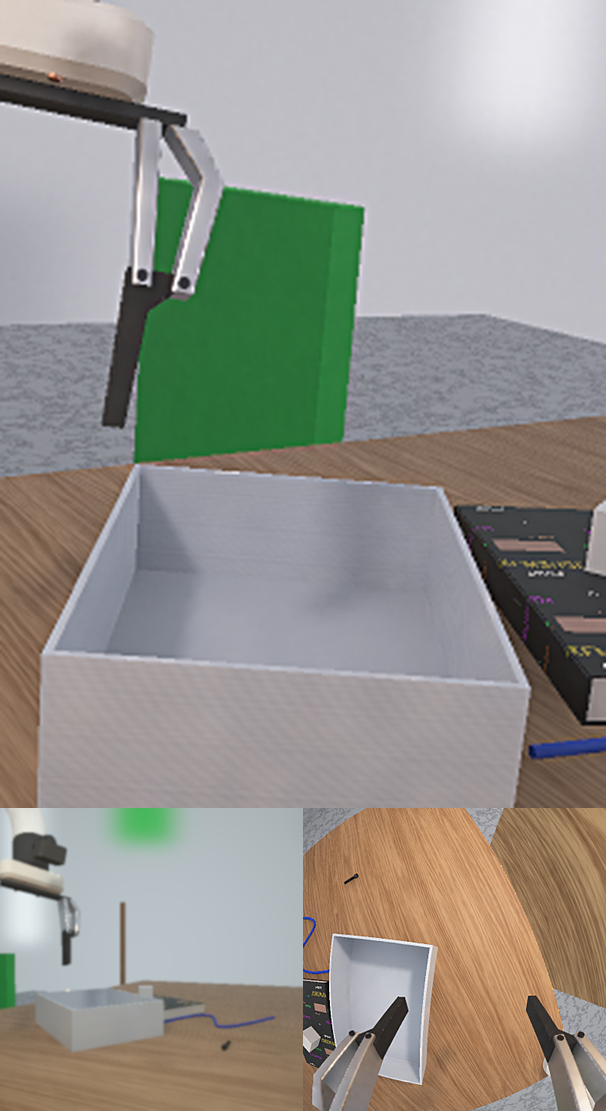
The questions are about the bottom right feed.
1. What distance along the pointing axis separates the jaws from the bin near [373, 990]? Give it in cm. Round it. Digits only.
10
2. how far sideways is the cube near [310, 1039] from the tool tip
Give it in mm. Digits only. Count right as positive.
-315
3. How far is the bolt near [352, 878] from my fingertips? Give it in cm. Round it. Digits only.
30
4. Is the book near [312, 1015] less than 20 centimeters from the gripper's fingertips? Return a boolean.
false
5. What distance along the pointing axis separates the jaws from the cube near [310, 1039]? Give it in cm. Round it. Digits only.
1
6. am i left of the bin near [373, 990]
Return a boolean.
false
